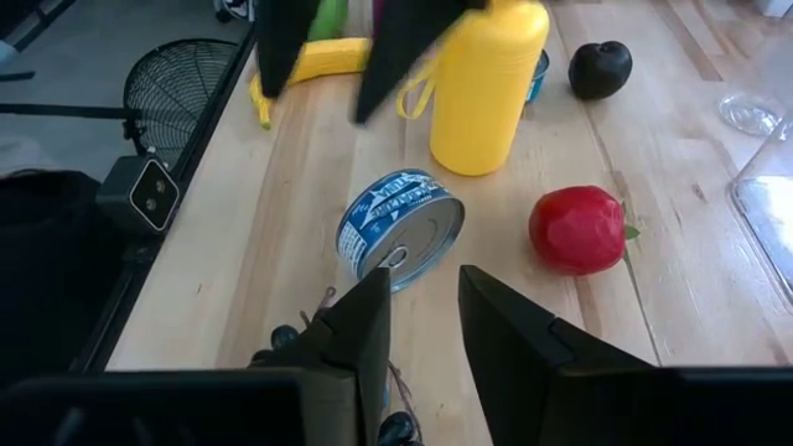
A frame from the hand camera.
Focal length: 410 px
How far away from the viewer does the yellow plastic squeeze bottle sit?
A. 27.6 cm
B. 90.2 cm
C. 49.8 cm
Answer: A. 27.6 cm
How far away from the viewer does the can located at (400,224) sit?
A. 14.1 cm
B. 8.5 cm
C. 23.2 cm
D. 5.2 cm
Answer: C. 23.2 cm
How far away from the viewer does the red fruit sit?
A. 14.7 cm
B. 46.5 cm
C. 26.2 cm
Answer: C. 26.2 cm
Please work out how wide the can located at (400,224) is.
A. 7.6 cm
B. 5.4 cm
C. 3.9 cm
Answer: A. 7.6 cm
